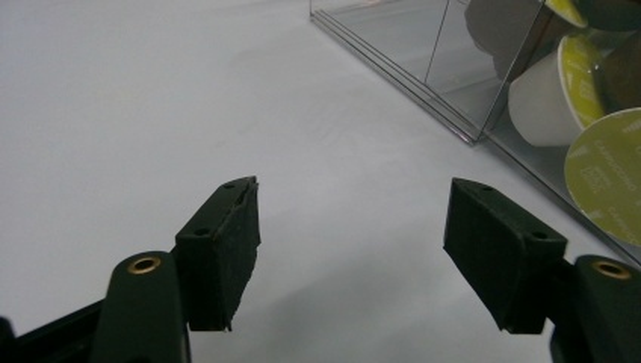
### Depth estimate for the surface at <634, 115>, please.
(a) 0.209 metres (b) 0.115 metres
b

